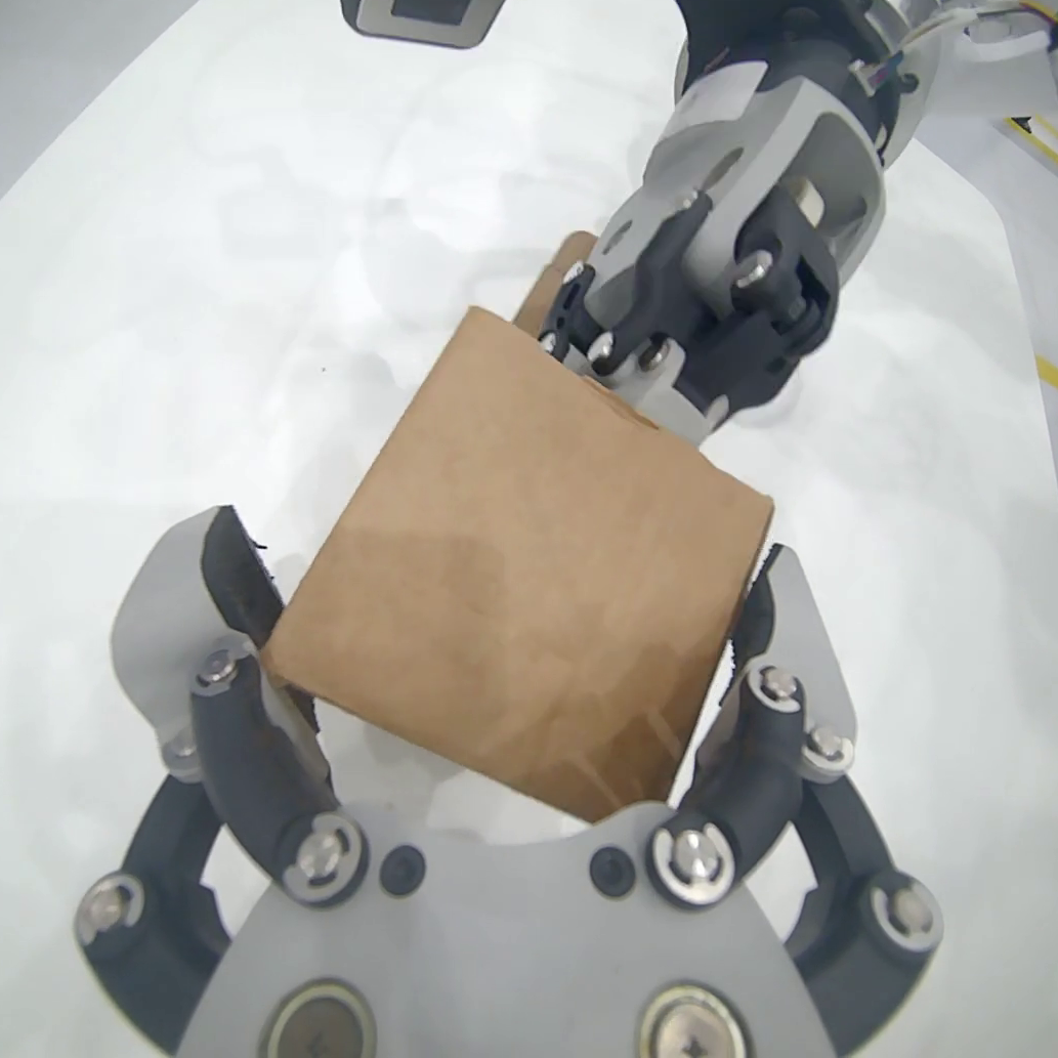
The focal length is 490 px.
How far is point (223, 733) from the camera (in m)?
0.069
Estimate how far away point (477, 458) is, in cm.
10.1
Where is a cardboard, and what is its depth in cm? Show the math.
Pixel: (523, 594)
Endpoints: (362, 483), (718, 657)
Size in pixels = √((718 - 362)² + (657 - 483)²) = 396 px
Physical size ≈ 8.3 cm
Distance = focal length × physical size / size in pixels = 490 × 8.3 / 396 = 10.3 cm
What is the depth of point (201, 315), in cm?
17.2
